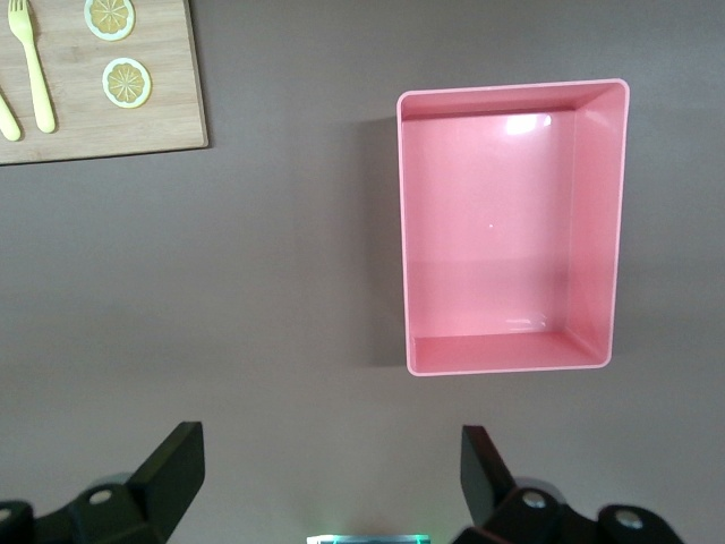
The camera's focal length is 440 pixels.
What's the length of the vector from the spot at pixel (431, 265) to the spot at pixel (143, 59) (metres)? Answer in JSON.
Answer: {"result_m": 0.45}
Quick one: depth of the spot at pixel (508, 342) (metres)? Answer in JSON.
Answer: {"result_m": 0.60}
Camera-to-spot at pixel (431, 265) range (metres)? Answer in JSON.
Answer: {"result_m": 0.60}
